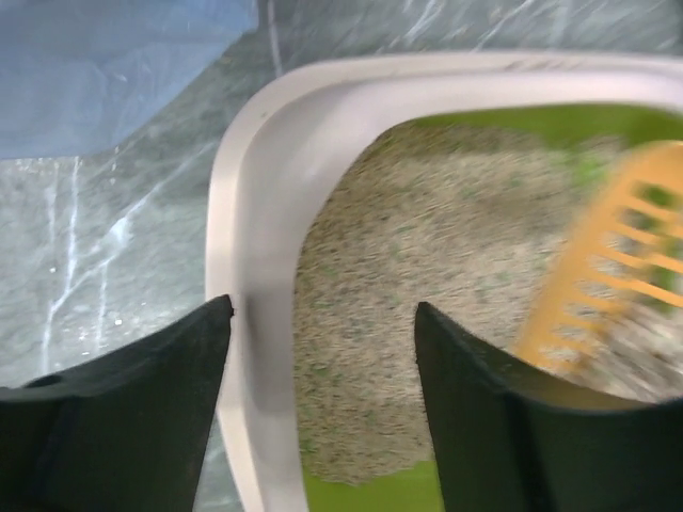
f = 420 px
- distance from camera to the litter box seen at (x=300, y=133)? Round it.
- 14 cm
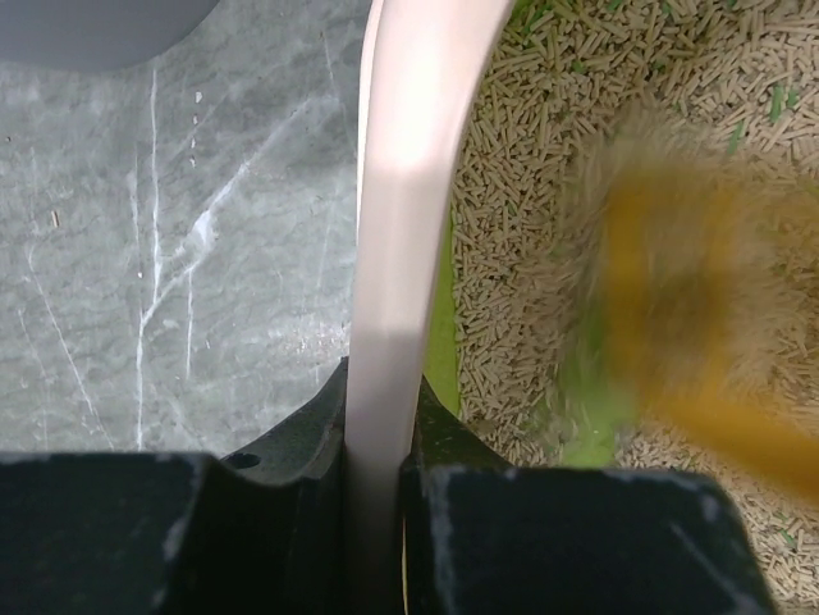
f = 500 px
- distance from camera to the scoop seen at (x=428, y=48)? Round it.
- 6 cm
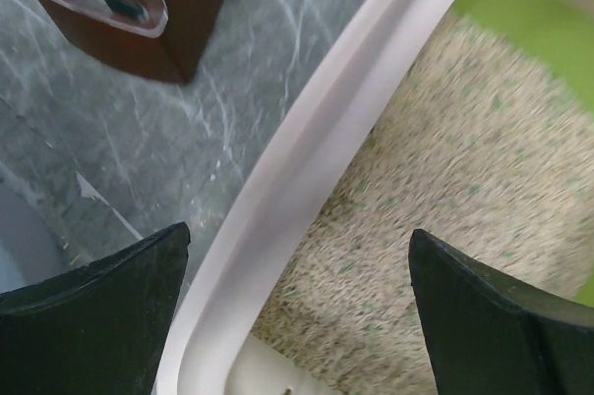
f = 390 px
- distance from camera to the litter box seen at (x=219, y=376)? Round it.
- 19 cm
